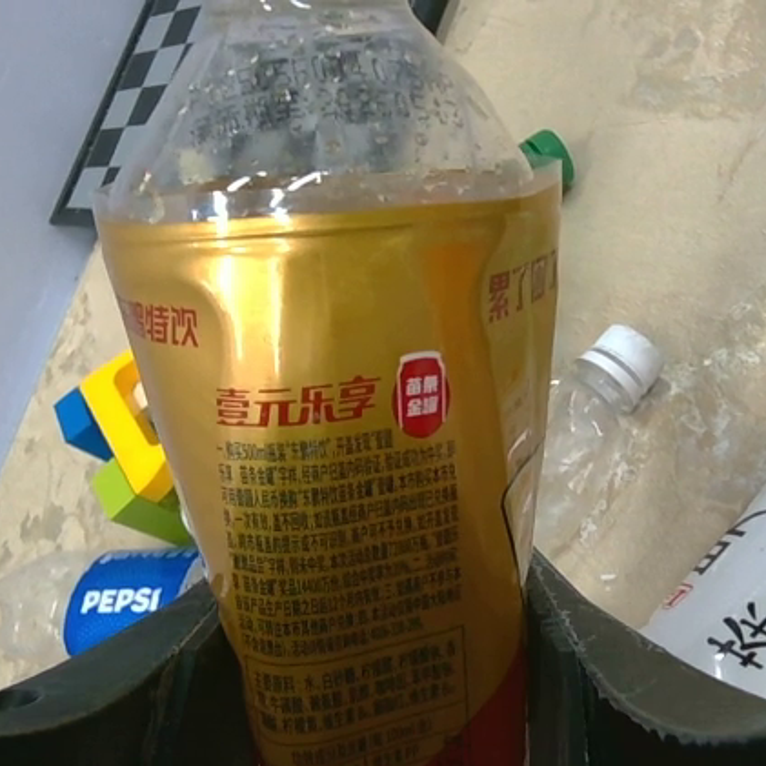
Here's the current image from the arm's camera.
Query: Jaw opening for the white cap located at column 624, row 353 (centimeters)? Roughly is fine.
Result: roughly 3 centimeters
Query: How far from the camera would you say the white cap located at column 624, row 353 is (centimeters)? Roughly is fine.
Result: Estimated at 29 centimeters.
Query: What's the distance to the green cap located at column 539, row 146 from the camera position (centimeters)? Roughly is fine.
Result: Its depth is about 34 centimeters.
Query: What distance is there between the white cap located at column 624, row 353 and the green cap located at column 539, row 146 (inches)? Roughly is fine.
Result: 5 inches or so.
